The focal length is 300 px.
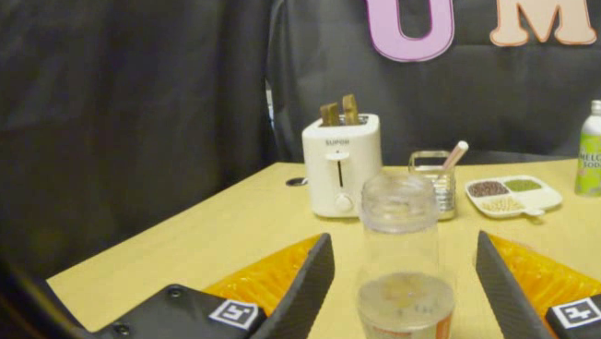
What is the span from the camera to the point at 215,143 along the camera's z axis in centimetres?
78.3

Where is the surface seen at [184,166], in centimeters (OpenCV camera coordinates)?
(-28.9, 0.4, 70.7)

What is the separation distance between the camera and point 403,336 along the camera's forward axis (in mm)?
124

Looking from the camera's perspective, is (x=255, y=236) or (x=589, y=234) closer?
(x=589, y=234)

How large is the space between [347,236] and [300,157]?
0.584m

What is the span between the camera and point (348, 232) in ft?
1.409

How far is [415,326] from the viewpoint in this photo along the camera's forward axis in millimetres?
121

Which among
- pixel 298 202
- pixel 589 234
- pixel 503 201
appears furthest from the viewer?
pixel 298 202

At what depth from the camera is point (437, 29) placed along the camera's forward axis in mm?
660

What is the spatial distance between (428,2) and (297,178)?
2.096ft

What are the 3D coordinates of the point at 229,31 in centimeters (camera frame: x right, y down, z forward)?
(-22.9, -41.1, 75.7)

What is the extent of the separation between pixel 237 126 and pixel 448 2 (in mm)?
706

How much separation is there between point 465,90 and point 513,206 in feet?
1.520

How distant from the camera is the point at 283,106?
0.948 meters

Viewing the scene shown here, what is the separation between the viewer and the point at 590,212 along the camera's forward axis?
286 millimetres

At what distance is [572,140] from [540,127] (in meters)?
0.115

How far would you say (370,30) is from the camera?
753 mm

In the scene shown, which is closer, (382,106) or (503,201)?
(503,201)

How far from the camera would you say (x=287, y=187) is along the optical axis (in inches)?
26.50

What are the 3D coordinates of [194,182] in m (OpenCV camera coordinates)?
(-0.271, 0.046, 0.734)

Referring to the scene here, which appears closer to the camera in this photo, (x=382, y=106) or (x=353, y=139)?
(x=353, y=139)

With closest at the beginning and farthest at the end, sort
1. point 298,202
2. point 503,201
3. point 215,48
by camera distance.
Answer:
point 503,201 < point 298,202 < point 215,48

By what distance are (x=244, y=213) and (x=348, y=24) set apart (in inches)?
25.78
